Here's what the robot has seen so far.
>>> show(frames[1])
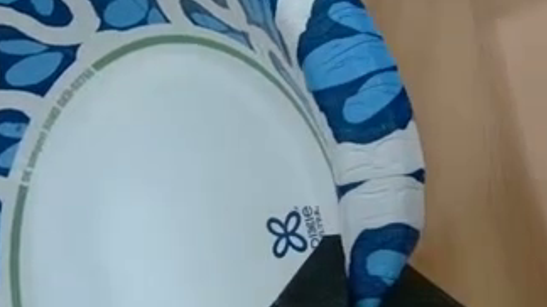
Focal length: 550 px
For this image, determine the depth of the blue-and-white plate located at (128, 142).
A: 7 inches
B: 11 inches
A
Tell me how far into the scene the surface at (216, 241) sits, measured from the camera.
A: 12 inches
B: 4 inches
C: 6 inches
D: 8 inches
C
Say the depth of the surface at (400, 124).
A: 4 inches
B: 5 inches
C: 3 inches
A
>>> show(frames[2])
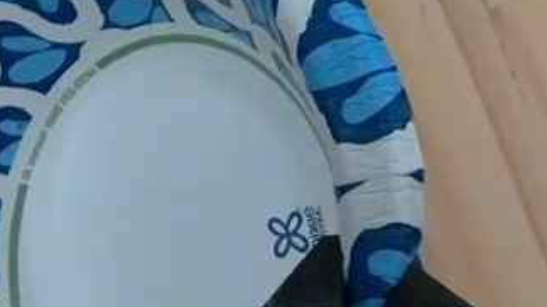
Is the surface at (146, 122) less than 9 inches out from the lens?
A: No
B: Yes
B
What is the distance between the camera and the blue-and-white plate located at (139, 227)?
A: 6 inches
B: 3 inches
A
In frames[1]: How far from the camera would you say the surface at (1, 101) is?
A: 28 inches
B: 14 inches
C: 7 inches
C
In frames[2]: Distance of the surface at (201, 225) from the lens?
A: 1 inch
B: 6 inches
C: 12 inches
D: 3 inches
B
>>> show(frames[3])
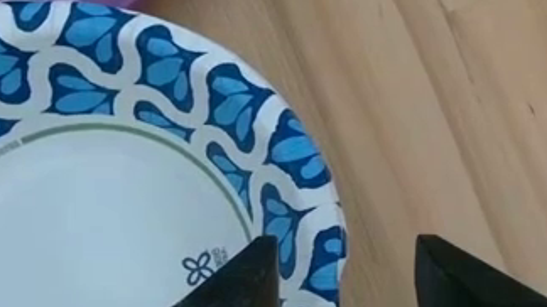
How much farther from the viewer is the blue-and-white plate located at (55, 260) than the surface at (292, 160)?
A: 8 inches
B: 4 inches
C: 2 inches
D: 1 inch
D
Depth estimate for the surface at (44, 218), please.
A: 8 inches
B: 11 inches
A
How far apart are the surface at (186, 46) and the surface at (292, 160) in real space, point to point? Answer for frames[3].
2 inches
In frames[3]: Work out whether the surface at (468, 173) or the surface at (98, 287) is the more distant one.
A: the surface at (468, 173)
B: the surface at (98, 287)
A
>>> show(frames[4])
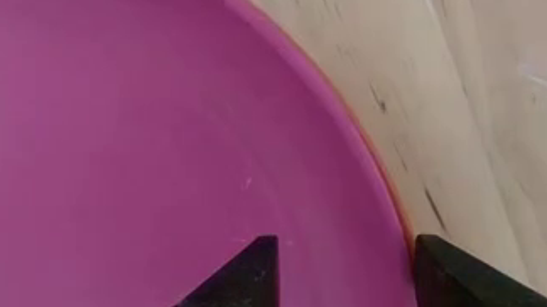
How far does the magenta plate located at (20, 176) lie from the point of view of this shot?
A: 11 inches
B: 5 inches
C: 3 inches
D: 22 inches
B
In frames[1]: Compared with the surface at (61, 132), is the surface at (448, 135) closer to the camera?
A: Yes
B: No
B
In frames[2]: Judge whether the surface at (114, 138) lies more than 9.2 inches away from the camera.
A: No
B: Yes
A
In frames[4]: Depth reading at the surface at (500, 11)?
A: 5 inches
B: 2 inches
A
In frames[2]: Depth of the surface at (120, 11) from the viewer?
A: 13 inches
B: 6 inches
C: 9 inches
B
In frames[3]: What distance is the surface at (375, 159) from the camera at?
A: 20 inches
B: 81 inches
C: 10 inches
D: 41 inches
C
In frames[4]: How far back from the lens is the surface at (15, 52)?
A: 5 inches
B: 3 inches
A
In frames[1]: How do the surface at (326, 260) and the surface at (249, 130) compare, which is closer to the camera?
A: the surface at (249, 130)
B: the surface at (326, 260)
B
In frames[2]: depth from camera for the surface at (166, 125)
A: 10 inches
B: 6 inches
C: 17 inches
B
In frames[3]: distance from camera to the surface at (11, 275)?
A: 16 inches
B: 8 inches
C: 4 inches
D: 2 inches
B
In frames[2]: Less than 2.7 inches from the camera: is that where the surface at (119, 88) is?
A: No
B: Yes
A
